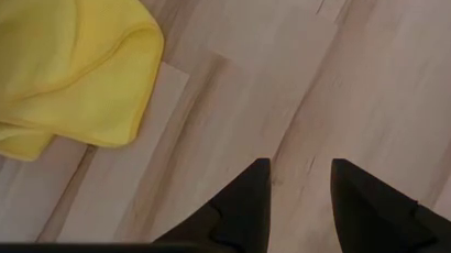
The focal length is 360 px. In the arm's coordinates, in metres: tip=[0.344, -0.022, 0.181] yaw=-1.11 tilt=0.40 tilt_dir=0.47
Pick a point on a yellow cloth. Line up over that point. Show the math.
Yellow cloth: pixel (43, 41)
Where the gripper would land: (288, 154)
Offset right in the image: about -0.190 m
Offset up in the image: about 0.088 m
Image right, in the arm's axes = (cos(yaw), sin(yaw)) = (cos(-1.11), sin(-1.11)) = (0.445, -0.896)
Image up, in the arm's axes = (-sin(yaw), cos(yaw)) = (0.896, 0.445)
Move = offset right * image right + offset up * image up = -0.190 * (0.445, -0.896) + 0.088 * (0.896, 0.445) = (-0.006, 0.209) m
New position = tip + move = (0.344, -0.022) + (-0.006, 0.209) = (0.338, 0.187) m
Length of the move = sqrt((-0.006)^2 + 0.209^2) = 0.209 m
Lined up before moving (within 0.02 m)? 0.209 >= 0.02, so no
